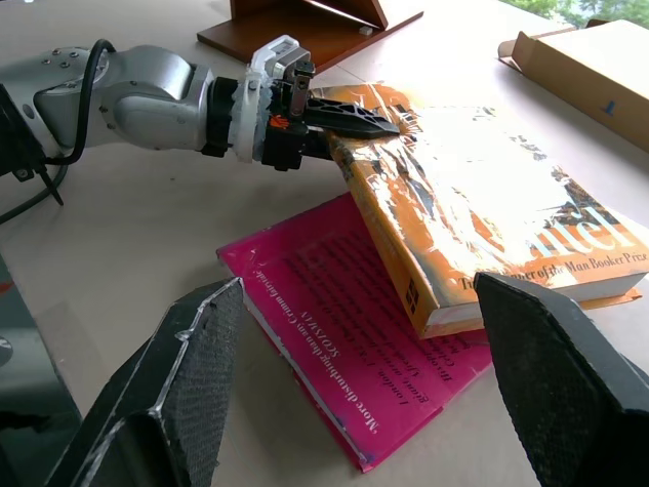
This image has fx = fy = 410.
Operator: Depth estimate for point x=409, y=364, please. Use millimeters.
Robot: 223 millimeters.
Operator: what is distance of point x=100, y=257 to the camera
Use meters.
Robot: Roughly 0.295 meters from the viewpoint.
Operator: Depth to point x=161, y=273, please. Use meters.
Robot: Somewhere near 0.287 meters.
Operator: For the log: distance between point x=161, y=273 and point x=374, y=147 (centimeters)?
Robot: About 17.6 centimeters apart.
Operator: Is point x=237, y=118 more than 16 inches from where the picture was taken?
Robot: no
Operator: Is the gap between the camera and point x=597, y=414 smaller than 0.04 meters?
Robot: no
